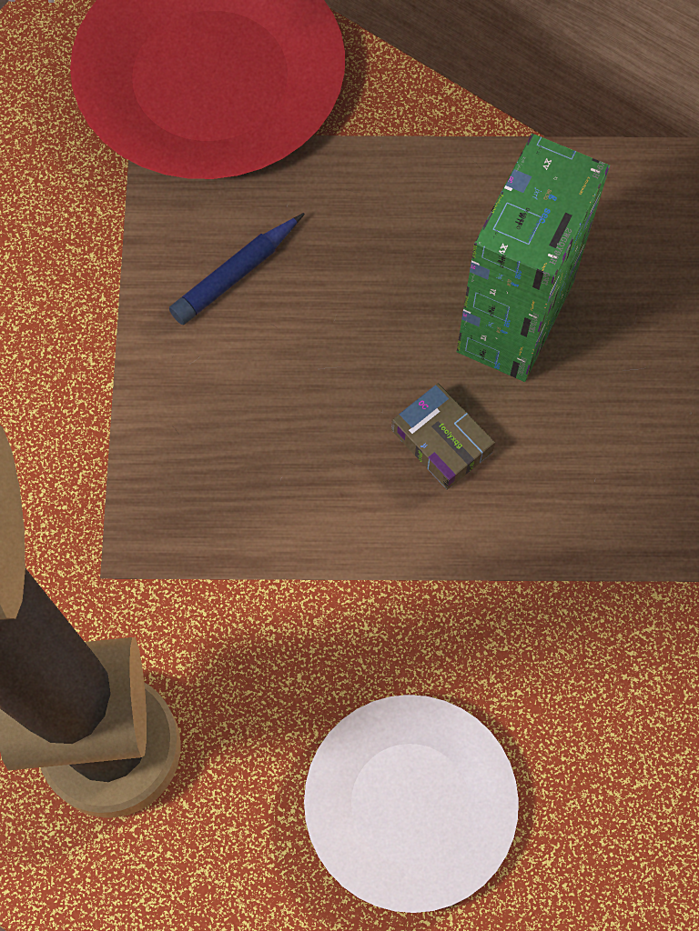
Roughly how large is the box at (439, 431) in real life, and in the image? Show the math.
Physical size ≈ 6.8 cm
Endpoints: (412, 403), (472, 467)
Size in pixels = √((472 − 412)² + (467 − 403)²) = 88 px
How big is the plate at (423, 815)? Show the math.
Physical size ≈ 14.8 cm
Endpoints: (334, 727), (487, 879)
Size in pixels = √((487 − 334)² + (879 − 727)²) = 216 px
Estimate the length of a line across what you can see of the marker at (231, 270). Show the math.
Physical size ≈ 14.0 cm
Endpoints: (174, 317), (303, 213)
Size in pixels = √((303 − 174)² + (317 − 213)²) = 166 px
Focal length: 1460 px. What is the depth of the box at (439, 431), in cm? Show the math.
Distance = focal length × physical size / size in pixels = 1460 × 6.8 / 88 = 112.8 cm
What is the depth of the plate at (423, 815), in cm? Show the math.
Distance = focal length × physical size / size in pixels = 1460 × 14.8 / 216 = 100.0 cm
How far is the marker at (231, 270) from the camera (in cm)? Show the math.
Distance = focal length × physical size / size in pixels = 1460 × 14.0 / 166 = 123.1 cm
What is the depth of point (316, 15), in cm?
124.8
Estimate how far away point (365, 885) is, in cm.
99.9
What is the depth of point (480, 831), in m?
1.017
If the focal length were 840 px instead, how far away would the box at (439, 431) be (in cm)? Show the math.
Distance = focal length × physical size / size in pixels = 840 × 6.8 / 88 = 64.9 cm
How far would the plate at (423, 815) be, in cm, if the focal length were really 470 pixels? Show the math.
Distance = focal length × physical size / size in pixels = 470 × 14.8 / 216 = 32.2 cm
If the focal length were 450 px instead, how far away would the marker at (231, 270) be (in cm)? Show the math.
Distance = focal length × physical size / size in pixels = 450 × 14.0 / 166 = 38.0 cm
